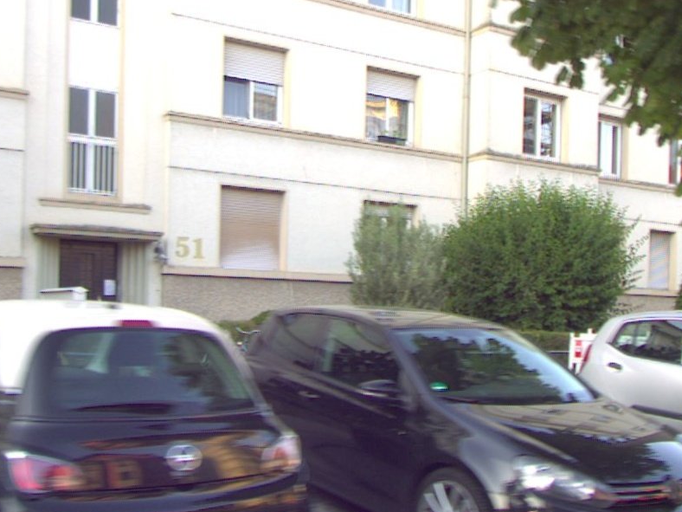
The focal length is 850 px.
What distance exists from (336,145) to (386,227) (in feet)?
21.0

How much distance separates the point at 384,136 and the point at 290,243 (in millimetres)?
3645

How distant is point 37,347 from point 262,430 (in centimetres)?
108

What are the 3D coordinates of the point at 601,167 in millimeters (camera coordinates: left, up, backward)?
(-7395, 2392, -25603)

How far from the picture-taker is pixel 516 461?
4668mm

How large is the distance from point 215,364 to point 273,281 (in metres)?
14.6

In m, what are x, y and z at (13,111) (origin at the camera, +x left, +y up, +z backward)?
(6.10, 2.59, -15.52)

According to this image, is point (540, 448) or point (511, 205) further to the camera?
point (511, 205)

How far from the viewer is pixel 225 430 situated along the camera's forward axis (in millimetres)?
4105

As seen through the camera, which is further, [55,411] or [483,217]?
[483,217]

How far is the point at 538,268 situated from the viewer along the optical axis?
610 inches

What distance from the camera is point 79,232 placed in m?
16.7

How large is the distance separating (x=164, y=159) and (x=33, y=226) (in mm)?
3056

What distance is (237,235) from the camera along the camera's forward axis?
725 inches

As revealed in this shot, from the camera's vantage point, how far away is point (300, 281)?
1904 cm

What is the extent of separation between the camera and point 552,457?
4.63m

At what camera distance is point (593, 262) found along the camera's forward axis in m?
15.8

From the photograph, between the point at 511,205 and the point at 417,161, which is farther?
the point at 417,161

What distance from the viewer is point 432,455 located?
5.10m

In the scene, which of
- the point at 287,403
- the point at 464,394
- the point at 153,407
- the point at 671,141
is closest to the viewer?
the point at 153,407

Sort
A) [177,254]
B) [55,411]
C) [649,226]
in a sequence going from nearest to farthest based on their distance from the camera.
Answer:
1. [55,411]
2. [177,254]
3. [649,226]

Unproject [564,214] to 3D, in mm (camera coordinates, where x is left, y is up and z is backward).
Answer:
(-3895, 685, -15587)

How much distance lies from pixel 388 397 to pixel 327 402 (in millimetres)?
1452
